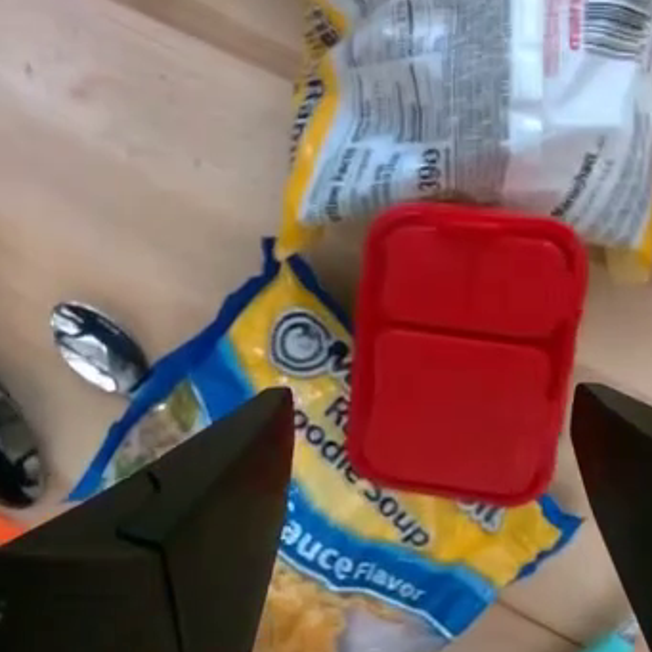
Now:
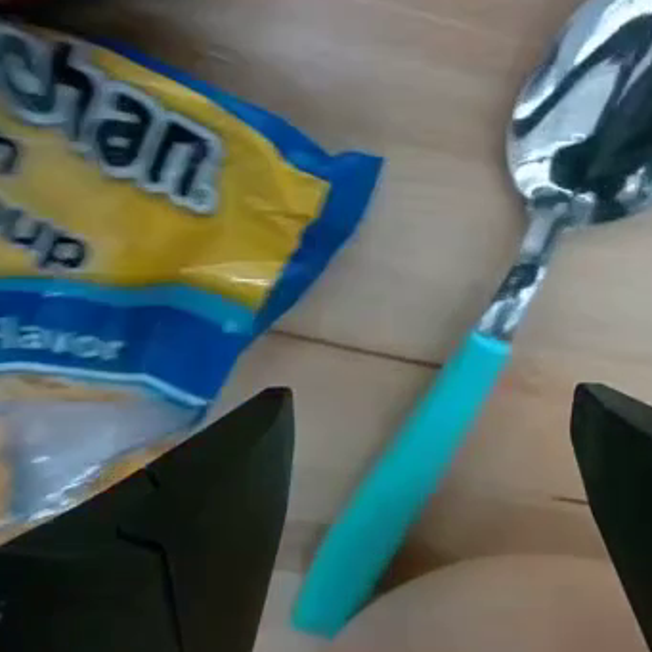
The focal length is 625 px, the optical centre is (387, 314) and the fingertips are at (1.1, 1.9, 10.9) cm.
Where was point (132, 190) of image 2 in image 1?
[466, 516]
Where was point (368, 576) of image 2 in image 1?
out of view
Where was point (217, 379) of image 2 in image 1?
[463, 625]
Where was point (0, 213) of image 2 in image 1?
[397, 511]
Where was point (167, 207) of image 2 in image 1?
[476, 526]
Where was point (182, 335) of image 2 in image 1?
[454, 595]
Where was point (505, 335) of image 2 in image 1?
[631, 639]
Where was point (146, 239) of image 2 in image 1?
[459, 540]
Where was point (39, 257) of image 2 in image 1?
[404, 536]
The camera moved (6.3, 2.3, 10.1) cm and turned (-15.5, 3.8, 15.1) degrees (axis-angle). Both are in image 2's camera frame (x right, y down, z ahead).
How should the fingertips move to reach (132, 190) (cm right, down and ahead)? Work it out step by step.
Same point in image 1: (466, 516)
Lens distortion: small
With the camera's turn undone = (466, 516) rotated by (15.5, -3.8, -15.1) degrees = (448, 321)
Parallax in x = 448 - 132 = 316 px
Pixels from centre = 448 - 387 = 61 px
Depth = (focal length × move right - pixels from centre × move ahead) / parallax = (625 × 6.3 - 61 × 10.1) / 316 = (3937.5 - 616.1) / 316 = 3321.4 / 316 = 10.5 cm
Right of the camera = (x - centre x) × depth / focal length = (132 - 387) × 10.5 / 625 = -4.3 cm
Down from the camera = (y - centre y) × depth / focal length = (190 - 314) × 10.5 / 625 = -2.1 cm
From the fingertips = (right, down, depth) - fingertips = (-4.3, -2.1, 10.5) - (1.1, 1.9, 10.9) = (-5.4, -4.0, -0.4) cm
Would the fingertips close on that exact spot? no
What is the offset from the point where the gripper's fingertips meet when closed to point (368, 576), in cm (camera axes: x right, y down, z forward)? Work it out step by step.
Same point in image 1: out of view, so can't triangulate
Depth by eye ≈ 17.4 cm
Right of the camera = (x - centre x) × depth / focal length = (368 - 387) × 17.4 / 625 = -0.5 cm
Down from the camera = (y - centre y) × depth / focal length = (576 - 314) × 17.4 / 625 = 7.3 cm
From the fingertips = (right, down, depth) - fingertips = (-0.5, 7.3, 17.4) - (1.1, 1.9, 10.9) = (-1.6, 5.4, 6.5) cm
Would the fingertips close on that exact spot? no
